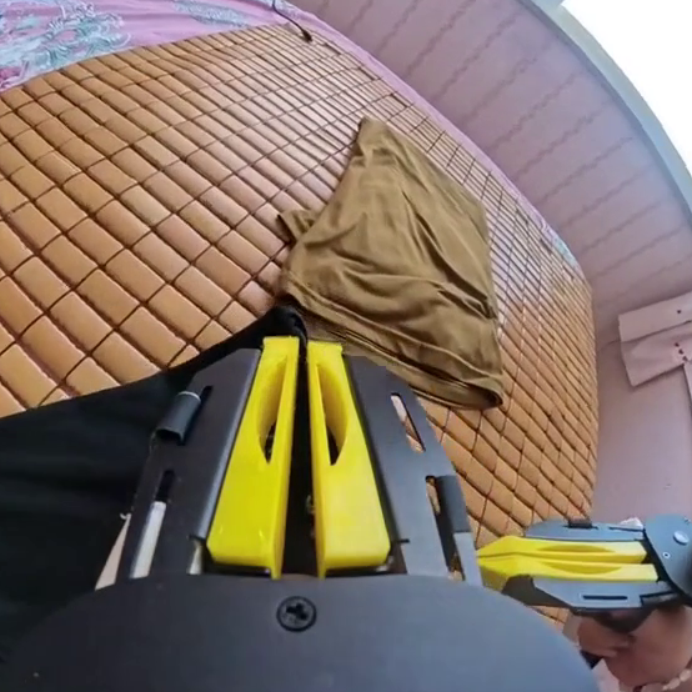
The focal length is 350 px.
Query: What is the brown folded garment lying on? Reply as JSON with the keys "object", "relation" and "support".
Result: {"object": "brown folded garment", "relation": "on", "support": "tan tiled mat"}
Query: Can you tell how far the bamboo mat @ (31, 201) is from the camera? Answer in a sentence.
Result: That's 7.2 inches.
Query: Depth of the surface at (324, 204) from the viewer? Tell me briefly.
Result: Somewhere near 13.4 inches.
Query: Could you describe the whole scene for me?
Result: A black gripper with yellow fingers is held over a bed-like surface covered with a tan mat of small tiles, where a folded brown garment lies and a black piece of fabric is caught near the fingertips. A second, similar gripper comes in from the right with part of a hand near it. Pink flowery fabric shows at the top left, and a pink panelled surface runs behind the mat.
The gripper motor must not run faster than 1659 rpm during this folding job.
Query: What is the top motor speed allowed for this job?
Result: 1659 rpm
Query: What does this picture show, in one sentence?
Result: It shows two black and yellow grippers working with clothes on a tan tiled mat, with one brown garment folded and a black cloth at the nearer gripper.
